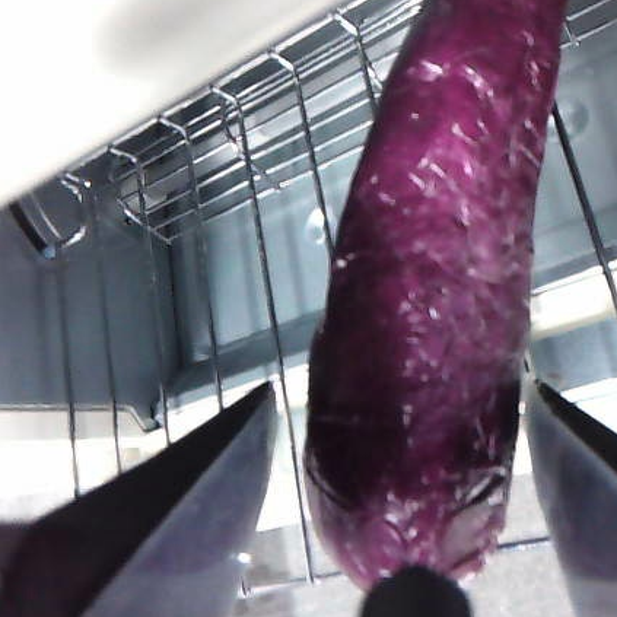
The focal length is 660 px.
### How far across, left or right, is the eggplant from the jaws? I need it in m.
0.004 m to the right

